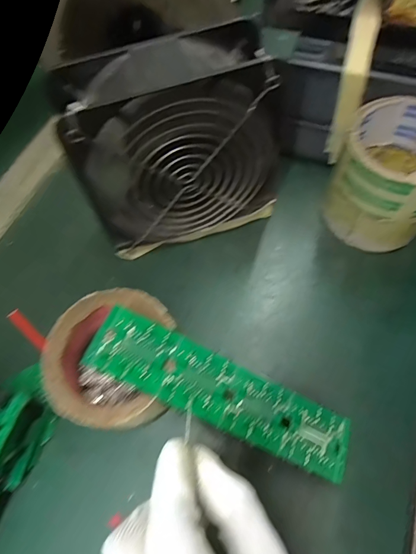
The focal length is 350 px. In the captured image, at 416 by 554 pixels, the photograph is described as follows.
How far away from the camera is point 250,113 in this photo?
0.765 feet

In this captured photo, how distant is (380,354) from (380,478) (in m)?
0.086

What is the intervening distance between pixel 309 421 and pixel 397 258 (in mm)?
167

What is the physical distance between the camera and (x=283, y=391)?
24.1cm

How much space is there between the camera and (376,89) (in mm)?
280

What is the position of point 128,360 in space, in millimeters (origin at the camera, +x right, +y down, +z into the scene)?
(-48, 51, 214)

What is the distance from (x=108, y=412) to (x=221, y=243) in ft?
0.586

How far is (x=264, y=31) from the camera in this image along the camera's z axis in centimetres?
29.4

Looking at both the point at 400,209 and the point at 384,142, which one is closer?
the point at 400,209

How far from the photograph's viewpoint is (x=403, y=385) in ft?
0.865

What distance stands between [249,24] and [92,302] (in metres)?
0.215

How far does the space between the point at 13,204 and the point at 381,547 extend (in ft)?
1.345

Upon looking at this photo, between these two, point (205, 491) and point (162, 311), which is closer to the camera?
point (205, 491)

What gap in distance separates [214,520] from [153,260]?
21.3 centimetres

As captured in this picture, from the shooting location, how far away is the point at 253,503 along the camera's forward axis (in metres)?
0.165

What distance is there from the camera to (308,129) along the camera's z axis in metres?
0.334

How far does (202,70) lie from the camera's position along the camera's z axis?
21.9cm

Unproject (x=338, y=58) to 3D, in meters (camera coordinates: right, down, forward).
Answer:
(0.104, -0.174, 0.281)

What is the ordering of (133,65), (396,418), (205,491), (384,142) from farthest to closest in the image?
(384,142), (396,418), (133,65), (205,491)

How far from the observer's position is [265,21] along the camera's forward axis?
0.951ft

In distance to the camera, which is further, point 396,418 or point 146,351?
point 396,418

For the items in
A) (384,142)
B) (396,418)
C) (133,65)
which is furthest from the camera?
(384,142)

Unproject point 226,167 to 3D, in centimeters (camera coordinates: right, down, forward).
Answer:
(1.4, -8.3, 26.7)
